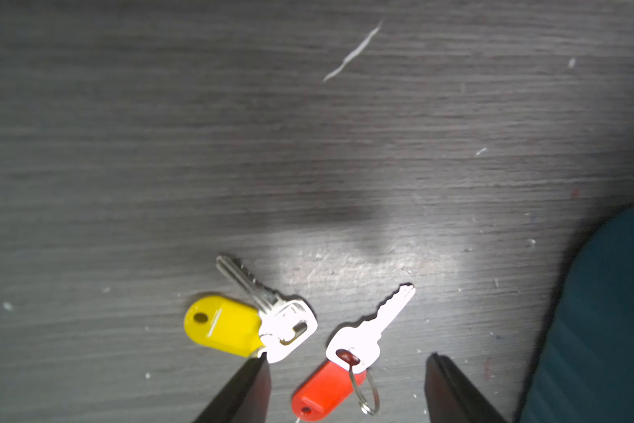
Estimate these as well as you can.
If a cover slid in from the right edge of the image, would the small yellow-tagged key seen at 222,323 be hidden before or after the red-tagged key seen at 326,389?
after
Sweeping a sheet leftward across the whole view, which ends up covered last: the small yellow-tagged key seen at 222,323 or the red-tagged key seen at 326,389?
the small yellow-tagged key
